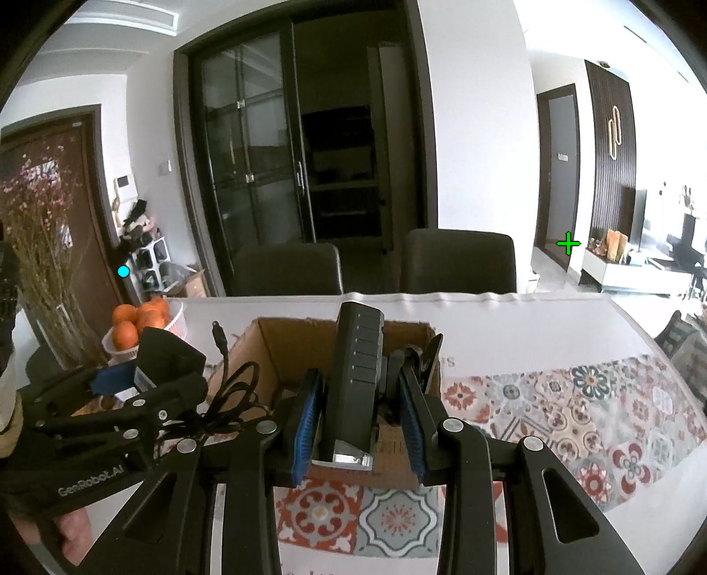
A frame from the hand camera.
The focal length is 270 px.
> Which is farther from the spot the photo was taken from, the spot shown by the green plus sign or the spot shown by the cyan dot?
the spot shown by the green plus sign
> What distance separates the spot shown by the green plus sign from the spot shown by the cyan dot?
4.44m
